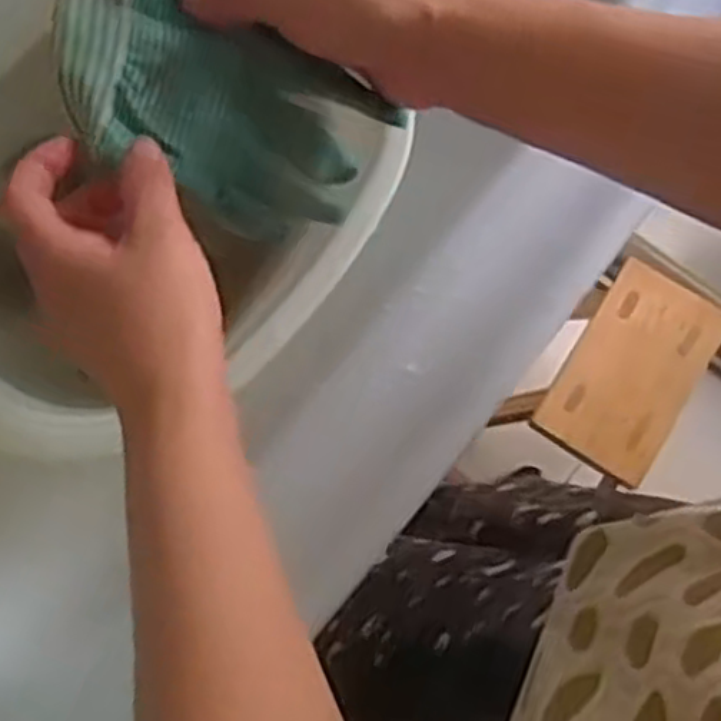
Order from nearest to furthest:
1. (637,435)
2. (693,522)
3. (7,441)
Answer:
(693,522) < (7,441) < (637,435)

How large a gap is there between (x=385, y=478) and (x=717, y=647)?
0.187m

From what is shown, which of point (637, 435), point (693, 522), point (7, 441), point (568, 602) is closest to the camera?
point (693, 522)

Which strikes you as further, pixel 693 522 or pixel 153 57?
pixel 153 57

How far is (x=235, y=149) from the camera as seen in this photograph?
39.9 cm

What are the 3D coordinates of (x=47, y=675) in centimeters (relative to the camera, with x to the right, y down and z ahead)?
(-13.9, 14.0, 41.3)

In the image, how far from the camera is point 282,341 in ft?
1.539

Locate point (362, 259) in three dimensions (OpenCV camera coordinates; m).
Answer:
(0.000, -0.051, 0.478)

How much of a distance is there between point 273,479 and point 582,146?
197mm

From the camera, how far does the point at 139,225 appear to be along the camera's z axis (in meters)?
0.339

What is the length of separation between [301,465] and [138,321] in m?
0.143

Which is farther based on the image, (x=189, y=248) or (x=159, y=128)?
(x=159, y=128)

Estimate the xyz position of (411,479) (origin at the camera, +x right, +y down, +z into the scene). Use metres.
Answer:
(0.022, 0.054, 0.438)

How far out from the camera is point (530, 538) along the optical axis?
0.739 m

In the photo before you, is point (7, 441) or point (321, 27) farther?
point (7, 441)

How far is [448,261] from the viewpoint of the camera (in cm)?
47.6

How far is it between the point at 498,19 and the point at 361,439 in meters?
0.196

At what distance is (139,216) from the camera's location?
1.118ft

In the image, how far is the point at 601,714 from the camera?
318mm

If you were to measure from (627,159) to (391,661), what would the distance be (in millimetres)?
372

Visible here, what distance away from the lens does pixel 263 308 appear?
0.490 metres

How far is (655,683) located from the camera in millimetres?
303

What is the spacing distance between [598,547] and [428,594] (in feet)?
0.938
